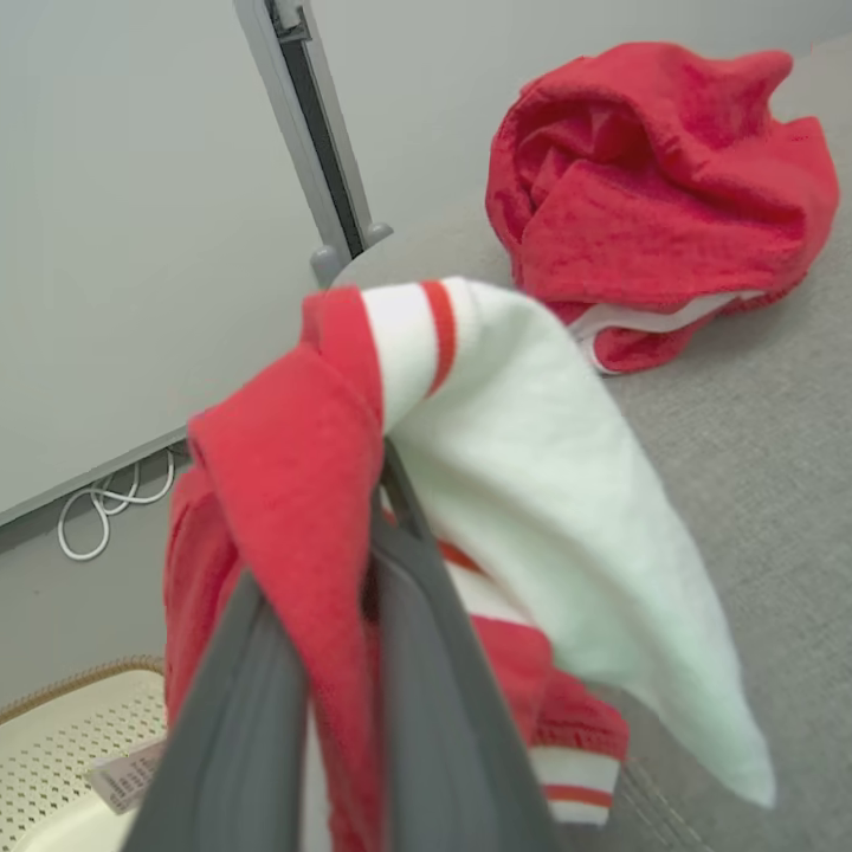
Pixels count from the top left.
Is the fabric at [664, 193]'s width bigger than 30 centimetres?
nope
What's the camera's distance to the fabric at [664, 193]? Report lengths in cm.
approximately 23.6 centimetres
